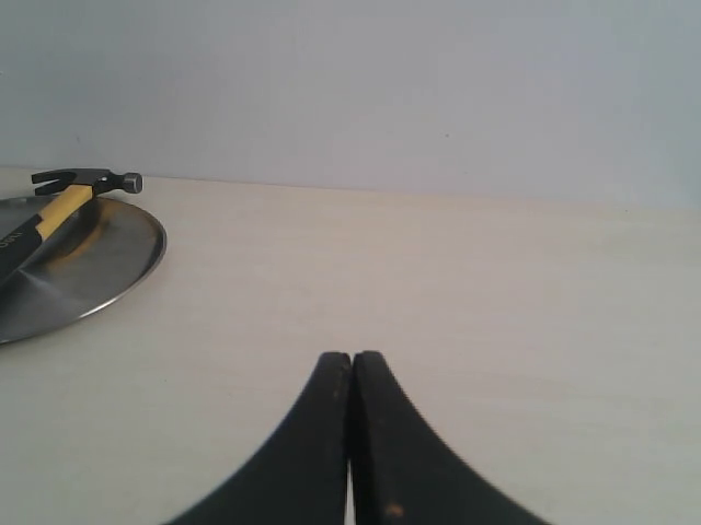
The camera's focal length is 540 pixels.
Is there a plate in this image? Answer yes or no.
yes
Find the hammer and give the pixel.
(66, 197)
